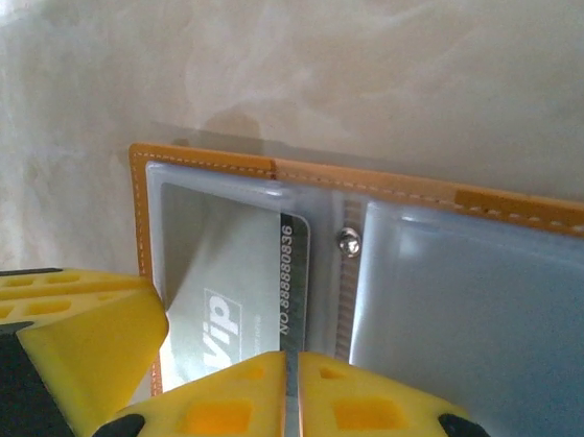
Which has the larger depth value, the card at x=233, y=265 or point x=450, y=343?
The card at x=233, y=265.

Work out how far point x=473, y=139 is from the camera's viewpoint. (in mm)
About 73 mm.

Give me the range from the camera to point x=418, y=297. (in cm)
About 7.9 cm.

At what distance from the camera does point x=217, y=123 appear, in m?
About 0.116 m.

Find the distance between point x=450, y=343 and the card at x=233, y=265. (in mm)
About 55 mm.

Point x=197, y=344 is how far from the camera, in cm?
About 12.4 cm.

